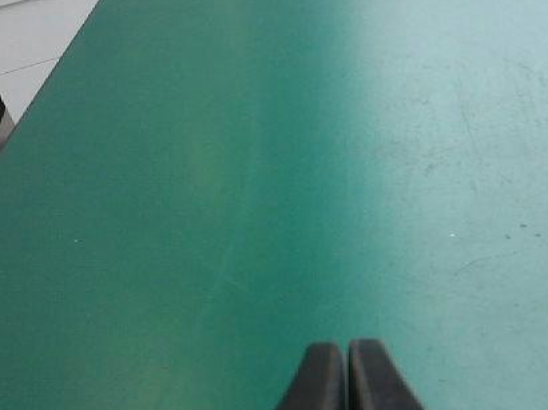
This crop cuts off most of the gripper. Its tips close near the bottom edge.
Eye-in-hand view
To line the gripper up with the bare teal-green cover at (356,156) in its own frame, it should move 1.4 centimetres right and 4.5 centimetres down.
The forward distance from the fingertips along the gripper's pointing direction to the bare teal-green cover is 32.0 centimetres.
